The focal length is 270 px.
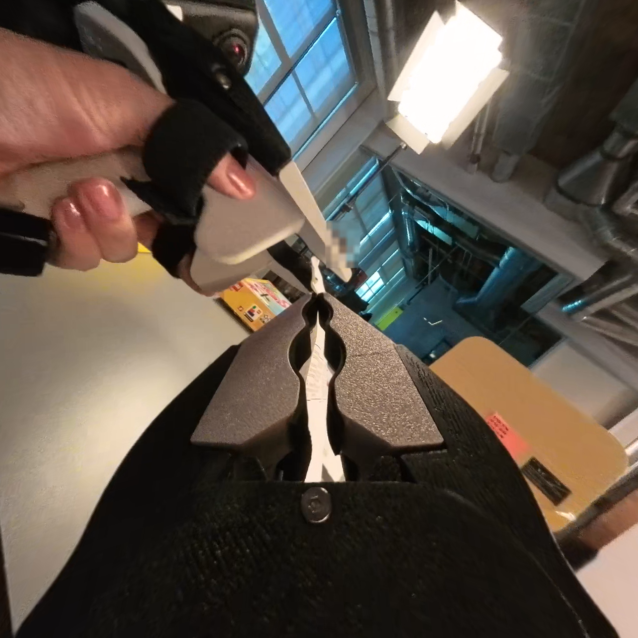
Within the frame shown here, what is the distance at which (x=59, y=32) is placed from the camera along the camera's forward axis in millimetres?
110

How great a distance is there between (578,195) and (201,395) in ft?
10.873

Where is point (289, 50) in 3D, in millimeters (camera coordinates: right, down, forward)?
(-291, -2689, 2675)

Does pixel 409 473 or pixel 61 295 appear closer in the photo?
pixel 409 473

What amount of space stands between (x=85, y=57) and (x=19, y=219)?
6.5 centimetres

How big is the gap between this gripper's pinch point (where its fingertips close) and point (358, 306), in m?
4.128

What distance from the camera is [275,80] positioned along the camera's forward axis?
2.789 m

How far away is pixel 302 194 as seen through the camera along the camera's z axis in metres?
0.125

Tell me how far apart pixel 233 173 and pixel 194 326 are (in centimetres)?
38.2

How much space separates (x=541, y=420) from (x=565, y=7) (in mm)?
2233

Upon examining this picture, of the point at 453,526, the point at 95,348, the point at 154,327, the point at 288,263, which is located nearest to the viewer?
the point at 453,526

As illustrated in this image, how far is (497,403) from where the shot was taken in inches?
22.58

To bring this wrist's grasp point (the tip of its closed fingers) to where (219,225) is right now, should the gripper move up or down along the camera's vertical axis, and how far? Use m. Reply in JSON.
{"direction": "up", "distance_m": 0.027}

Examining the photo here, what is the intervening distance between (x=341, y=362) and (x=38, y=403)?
246mm

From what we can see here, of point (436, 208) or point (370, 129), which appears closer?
point (370, 129)

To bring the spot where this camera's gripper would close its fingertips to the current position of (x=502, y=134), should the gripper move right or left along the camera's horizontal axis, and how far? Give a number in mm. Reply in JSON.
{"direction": "right", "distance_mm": 1571}

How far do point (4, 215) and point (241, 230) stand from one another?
88mm

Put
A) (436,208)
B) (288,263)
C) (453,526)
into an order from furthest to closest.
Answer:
(436,208) → (288,263) → (453,526)

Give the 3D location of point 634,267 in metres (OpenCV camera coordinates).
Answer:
(2.590, -0.418, 2.195)

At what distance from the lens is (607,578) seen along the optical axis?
282.6 cm

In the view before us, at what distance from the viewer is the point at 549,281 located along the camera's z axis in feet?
11.687

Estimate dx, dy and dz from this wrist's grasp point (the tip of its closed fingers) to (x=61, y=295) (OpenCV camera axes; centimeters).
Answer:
(-28.0, -1.2, 13.8)

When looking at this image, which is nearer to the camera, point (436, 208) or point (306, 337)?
point (306, 337)

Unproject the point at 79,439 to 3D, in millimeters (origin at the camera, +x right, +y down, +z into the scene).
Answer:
(-182, 91, 203)

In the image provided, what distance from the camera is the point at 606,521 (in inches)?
80.77

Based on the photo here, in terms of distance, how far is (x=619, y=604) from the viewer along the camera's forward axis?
9.136 feet

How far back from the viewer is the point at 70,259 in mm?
122
